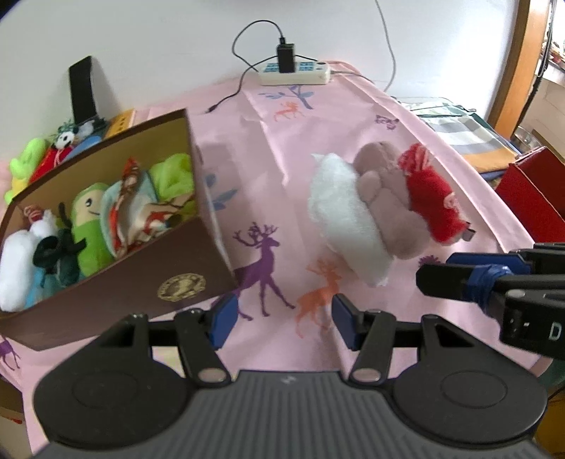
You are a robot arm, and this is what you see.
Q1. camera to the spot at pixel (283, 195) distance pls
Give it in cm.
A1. Approximately 33.2 cm.

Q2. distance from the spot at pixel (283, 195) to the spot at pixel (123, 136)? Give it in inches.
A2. Close to 9.1 in.

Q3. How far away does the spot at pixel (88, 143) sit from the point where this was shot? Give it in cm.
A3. Somewhere near 41.3 cm.

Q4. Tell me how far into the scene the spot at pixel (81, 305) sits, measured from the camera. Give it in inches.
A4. Roughly 6.5 in from the viewpoint.

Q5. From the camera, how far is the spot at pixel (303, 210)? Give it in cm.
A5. The depth is 31.3 cm.

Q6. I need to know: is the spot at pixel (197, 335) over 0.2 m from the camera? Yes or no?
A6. no

